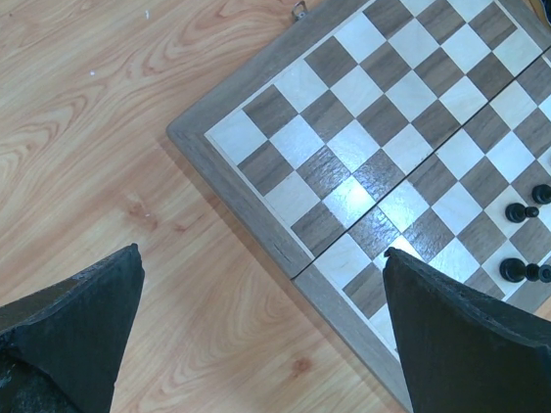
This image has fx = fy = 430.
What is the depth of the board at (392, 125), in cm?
33.1
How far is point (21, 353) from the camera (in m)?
0.07
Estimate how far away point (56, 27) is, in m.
0.33
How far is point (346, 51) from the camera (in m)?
0.32
